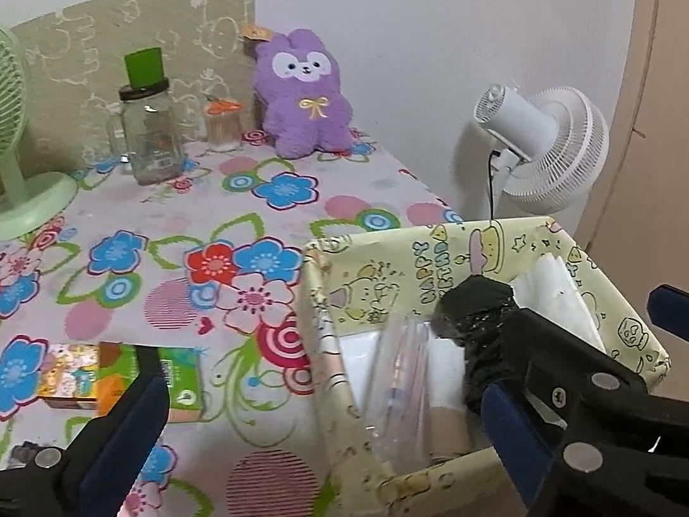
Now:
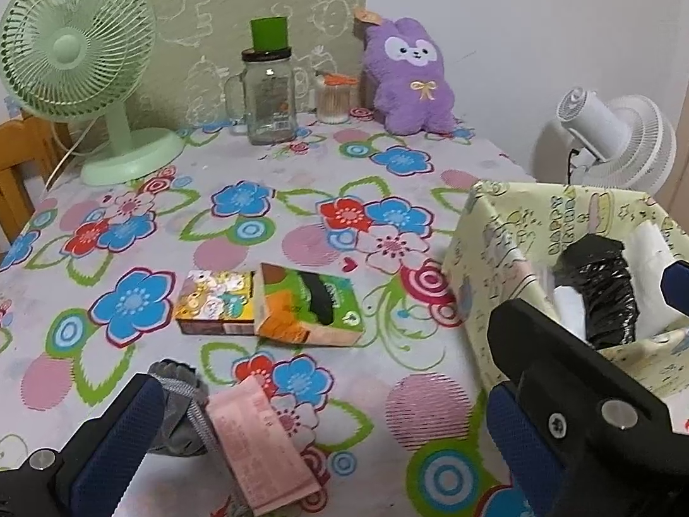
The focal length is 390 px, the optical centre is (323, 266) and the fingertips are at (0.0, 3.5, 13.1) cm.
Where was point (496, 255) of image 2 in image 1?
[314, 339]
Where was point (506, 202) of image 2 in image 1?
[352, 257]
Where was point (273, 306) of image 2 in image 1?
[103, 391]
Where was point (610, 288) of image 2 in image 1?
[493, 343]
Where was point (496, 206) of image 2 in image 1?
[334, 268]
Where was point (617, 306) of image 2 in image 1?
[499, 366]
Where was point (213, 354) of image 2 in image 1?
[74, 429]
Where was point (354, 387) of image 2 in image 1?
[196, 466]
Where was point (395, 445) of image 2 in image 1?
out of view
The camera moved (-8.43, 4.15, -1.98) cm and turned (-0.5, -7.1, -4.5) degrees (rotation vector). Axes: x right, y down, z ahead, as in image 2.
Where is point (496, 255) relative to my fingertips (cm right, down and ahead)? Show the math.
Same point in image 1: (314, 339)
Lens distortion: too large to triangulate
Estimated depth ≈ 21.1 cm
Right of the camera ≈ 10.1 cm
Down from the camera ≈ -0.6 cm
Offset = (right, down, depth) − fingertips = (10.1, -0.6, 21.1) − (0.0, 3.5, 13.1) = (10.1, -4.1, 8.0) cm
Would the fingertips close on that exact spot? no
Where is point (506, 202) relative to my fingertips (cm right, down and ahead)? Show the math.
Same point in image 1: (352, 257)
Lens distortion: too large to triangulate
Estimated depth ≈ 25.6 cm
Right of the camera ≈ 13.2 cm
Down from the camera ≈ -4.6 cm
Offset = (right, down, depth) − fingertips = (13.2, -4.6, 25.6) − (0.0, 3.5, 13.1) = (13.2, -8.1, 12.5) cm
Would the fingertips close on that exact spot? no
